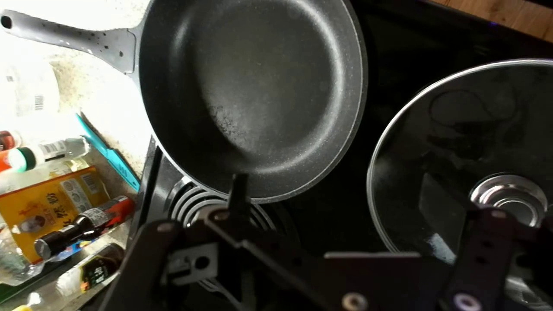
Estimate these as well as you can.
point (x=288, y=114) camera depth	15 inches
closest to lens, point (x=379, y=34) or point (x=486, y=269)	Point (x=486, y=269)
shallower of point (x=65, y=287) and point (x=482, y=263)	Point (x=482, y=263)
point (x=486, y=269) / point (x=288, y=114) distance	12 inches
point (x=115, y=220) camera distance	22 inches
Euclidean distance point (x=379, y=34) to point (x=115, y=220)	20 inches
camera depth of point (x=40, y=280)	22 inches
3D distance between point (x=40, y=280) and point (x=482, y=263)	27 inches
